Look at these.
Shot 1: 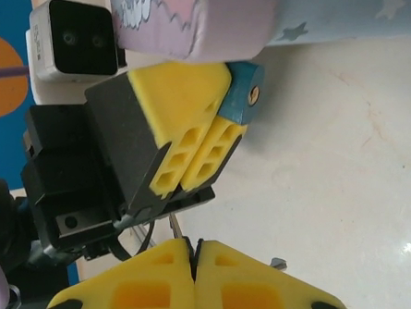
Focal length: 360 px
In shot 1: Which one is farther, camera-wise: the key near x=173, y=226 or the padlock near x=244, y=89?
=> The key.
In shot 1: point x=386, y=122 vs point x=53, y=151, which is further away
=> point x=53, y=151
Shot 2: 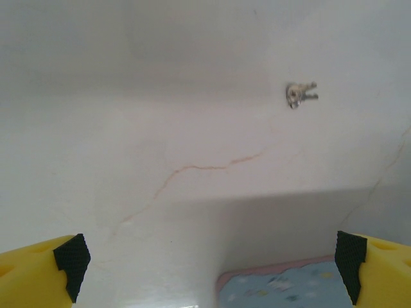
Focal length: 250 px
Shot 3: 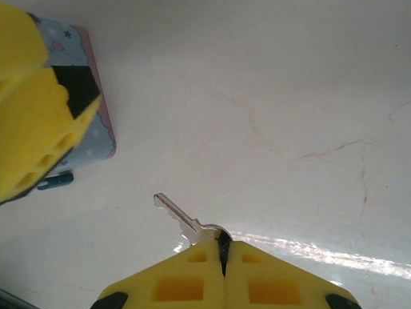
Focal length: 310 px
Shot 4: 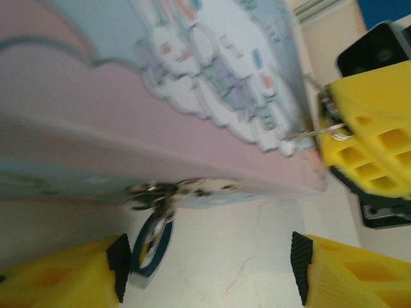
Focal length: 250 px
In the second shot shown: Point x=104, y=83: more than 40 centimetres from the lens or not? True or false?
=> False
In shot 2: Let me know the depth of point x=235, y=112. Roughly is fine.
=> The depth is 20 centimetres.
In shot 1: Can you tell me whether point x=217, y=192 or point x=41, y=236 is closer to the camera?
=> Looks like point x=41, y=236.
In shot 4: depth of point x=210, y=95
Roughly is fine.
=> Depth: 6 centimetres.
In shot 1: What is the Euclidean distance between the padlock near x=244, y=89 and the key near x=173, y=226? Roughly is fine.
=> Estimated: 33 centimetres.
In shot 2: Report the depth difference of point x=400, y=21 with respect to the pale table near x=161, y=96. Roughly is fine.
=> The gap is 5 centimetres.
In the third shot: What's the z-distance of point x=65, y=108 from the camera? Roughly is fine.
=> 13 centimetres or so.
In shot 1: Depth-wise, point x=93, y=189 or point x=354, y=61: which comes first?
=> It looks like point x=354, y=61 is nearer.
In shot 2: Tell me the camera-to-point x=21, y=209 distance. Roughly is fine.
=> Around 17 centimetres.
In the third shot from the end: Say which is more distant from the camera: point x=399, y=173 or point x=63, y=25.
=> The farther one is point x=399, y=173.
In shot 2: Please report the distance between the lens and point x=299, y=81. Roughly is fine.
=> Its depth is about 21 centimetres.
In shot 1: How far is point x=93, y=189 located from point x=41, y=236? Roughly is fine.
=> 3 centimetres
